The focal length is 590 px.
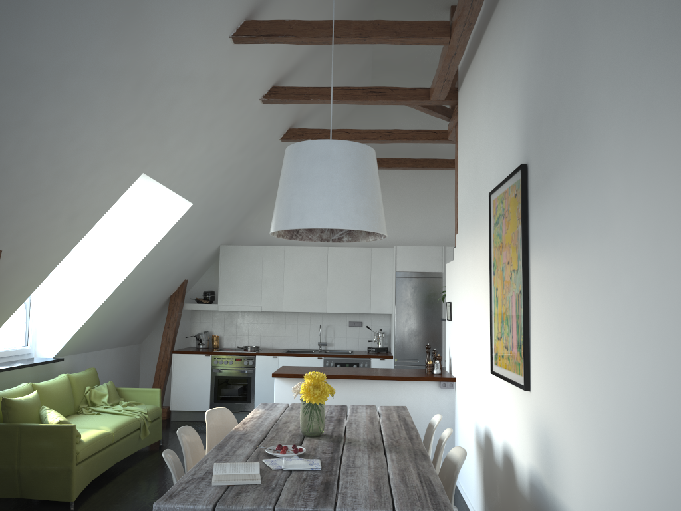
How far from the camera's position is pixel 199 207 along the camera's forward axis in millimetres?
6451

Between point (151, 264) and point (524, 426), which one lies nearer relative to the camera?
point (524, 426)

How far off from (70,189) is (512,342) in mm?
3084

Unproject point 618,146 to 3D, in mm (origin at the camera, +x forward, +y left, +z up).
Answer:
(2012, -950, 373)

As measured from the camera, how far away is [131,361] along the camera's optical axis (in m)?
8.21

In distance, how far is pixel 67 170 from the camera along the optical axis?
3.88 meters

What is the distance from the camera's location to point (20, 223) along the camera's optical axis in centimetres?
388

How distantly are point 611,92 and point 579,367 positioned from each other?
3.45 feet

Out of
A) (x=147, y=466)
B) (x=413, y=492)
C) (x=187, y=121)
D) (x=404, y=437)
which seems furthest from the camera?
(x=147, y=466)

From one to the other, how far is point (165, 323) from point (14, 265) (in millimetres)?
3852

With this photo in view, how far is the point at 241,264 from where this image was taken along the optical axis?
26.8 ft

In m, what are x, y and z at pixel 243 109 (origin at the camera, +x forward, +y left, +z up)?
(5.49, 0.91, 1.36)

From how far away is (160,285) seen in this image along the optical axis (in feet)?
24.0

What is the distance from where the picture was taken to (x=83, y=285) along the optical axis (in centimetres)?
617

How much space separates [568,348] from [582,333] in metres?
0.17

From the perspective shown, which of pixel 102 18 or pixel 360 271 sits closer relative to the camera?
pixel 102 18

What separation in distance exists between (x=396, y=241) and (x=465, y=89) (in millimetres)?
3683

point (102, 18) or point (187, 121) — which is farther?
point (187, 121)

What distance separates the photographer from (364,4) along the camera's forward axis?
606 cm

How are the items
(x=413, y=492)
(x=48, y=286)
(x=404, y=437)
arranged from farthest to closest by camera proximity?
1. (x=48, y=286)
2. (x=404, y=437)
3. (x=413, y=492)

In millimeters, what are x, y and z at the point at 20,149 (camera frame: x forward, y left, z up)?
(3352, 1820, 603)

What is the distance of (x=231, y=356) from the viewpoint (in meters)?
7.77

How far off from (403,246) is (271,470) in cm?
536
